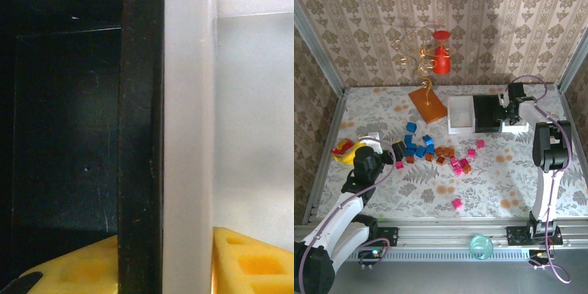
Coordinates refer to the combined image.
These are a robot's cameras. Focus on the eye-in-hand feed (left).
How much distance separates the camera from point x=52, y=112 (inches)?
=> Approximately 5.8 in
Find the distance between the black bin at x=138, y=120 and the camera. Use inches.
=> Approximately 2.4 in
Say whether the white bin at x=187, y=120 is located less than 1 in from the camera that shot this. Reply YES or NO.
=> NO
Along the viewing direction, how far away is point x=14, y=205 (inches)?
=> Approximately 6.1 in
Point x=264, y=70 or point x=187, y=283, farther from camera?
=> Point x=264, y=70
